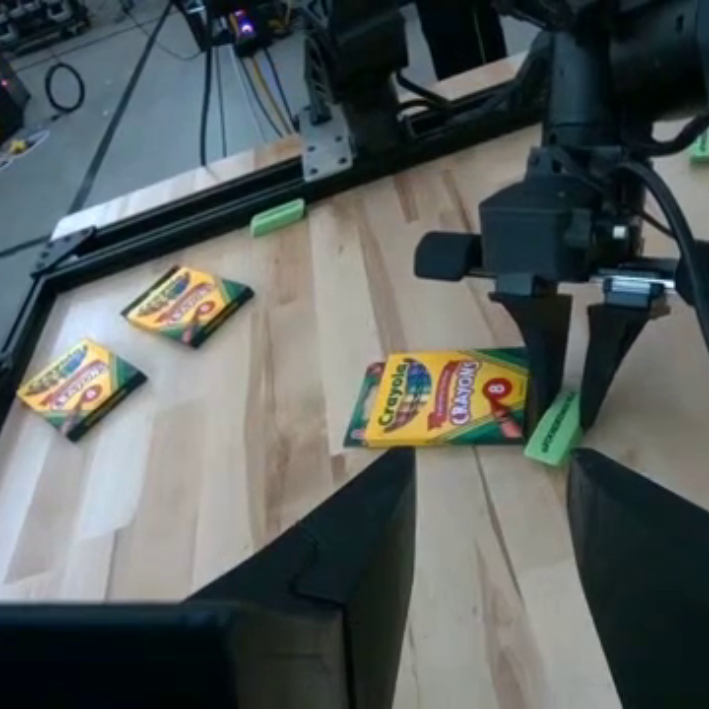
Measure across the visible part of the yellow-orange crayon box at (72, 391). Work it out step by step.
True size ≈ 6.9 cm
Endpoints: (44, 417), (115, 355)
Size in the image = √((115 - 44)² + (417 - 355)²) = 94 px
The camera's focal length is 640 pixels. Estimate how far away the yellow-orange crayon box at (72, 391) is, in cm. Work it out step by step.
Depth = focal length · true size / size in the image = 640 · 6.9 / 94 = 47.0 cm
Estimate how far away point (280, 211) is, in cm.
61.3
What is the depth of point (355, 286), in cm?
51.3
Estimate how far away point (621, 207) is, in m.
0.31
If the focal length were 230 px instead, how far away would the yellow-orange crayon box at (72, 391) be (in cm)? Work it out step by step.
Depth = focal length · true size / size in the image = 230 · 6.9 / 94 = 16.9 cm
